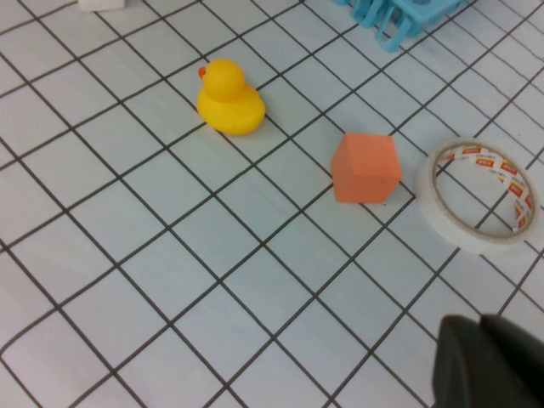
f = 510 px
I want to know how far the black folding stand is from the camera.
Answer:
No black folding stand in view, so I can't say.
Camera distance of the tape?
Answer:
It's about 0.412 metres away.
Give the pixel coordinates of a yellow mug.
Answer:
I'd need a view that shows the yellow mug, and this one doesn't.
